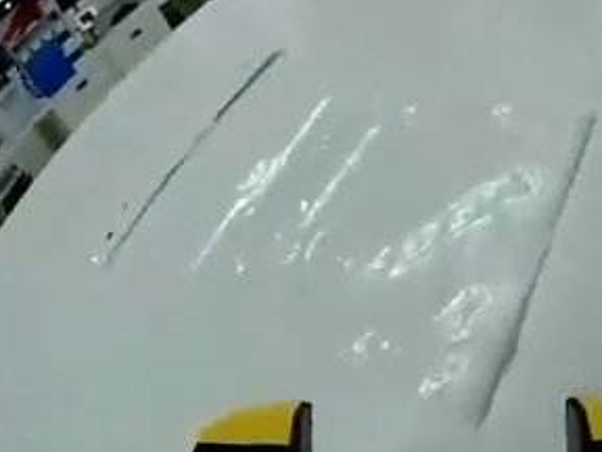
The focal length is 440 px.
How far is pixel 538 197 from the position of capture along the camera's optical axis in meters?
0.184

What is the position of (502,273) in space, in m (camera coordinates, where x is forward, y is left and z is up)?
(0.172, -0.084, -0.021)

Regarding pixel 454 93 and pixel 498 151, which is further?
pixel 454 93

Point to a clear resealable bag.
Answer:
[377,220]

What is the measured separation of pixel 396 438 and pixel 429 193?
0.126 metres

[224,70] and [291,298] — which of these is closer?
[291,298]

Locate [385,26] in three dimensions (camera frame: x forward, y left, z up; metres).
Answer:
(0.388, -0.073, 0.191)

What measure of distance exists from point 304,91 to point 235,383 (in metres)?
0.256

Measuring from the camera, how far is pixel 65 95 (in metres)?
1.891

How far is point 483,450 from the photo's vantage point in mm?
133

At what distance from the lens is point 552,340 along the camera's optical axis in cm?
14.3

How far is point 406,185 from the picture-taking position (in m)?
0.236

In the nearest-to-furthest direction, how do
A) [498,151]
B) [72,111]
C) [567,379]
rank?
[567,379]
[498,151]
[72,111]

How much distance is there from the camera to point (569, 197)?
17.4cm

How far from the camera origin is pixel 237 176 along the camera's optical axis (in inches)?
13.38

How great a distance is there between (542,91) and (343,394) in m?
0.203

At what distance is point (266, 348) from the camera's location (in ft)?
0.717

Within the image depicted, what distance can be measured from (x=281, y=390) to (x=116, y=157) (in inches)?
18.14
